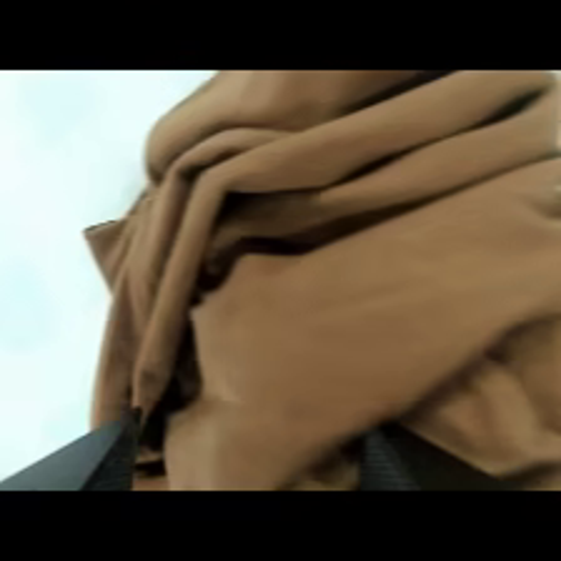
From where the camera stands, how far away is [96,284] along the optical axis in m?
0.297

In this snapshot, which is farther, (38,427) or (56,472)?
(38,427)

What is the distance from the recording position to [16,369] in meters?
0.319

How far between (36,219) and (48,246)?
17 millimetres

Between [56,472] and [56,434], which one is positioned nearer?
[56,472]

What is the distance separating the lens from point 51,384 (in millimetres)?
309

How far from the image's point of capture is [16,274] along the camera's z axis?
319mm

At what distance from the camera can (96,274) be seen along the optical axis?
0.972 ft

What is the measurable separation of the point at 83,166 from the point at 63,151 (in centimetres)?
1.5

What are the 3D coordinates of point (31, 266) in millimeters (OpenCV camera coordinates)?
(-116, -25, 314)

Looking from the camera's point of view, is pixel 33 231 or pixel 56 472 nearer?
pixel 56 472

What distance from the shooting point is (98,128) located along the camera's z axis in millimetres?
293

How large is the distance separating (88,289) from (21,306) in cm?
4.8

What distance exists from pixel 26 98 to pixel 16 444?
189 millimetres

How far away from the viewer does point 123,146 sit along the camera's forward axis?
0.289 meters

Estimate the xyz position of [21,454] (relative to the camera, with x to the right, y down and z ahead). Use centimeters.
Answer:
(-12.4, 7.9, 32.1)

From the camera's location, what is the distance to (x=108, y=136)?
0.291 m

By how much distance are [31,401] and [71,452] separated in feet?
0.587

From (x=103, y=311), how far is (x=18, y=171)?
0.316 feet

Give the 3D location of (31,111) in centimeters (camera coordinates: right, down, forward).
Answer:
(-11.4, -10.8, 30.9)

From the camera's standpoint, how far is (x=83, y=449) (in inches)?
6.16
